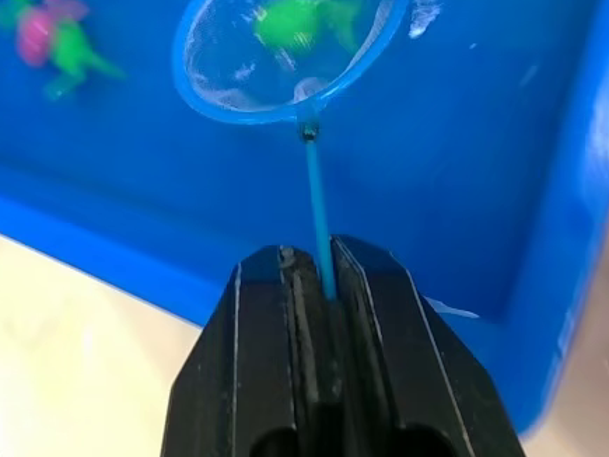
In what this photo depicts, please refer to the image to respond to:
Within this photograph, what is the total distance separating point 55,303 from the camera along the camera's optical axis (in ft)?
0.820

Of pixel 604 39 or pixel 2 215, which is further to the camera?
pixel 2 215

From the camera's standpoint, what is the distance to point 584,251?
3.79 inches

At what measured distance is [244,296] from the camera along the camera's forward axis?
0.073 m

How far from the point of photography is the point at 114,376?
23.4 cm

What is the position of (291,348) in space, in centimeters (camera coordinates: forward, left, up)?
(6.6, 0.2, -1.4)

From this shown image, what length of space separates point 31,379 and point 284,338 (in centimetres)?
24.1

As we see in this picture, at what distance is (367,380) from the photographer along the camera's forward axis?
2.46 inches

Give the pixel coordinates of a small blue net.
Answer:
(291, 38)

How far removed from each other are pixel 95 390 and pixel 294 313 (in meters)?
0.202

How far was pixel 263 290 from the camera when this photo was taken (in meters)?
0.074

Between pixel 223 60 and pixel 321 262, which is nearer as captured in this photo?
pixel 321 262

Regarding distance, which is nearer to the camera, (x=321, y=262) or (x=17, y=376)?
(x=321, y=262)

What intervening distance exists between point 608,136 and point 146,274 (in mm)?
106

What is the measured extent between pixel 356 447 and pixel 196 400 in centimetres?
1.9

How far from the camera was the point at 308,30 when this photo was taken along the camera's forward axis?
16.5 cm

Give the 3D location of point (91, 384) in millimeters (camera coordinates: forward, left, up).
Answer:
(240, 96, -71)

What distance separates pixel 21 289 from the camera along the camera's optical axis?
0.261 m
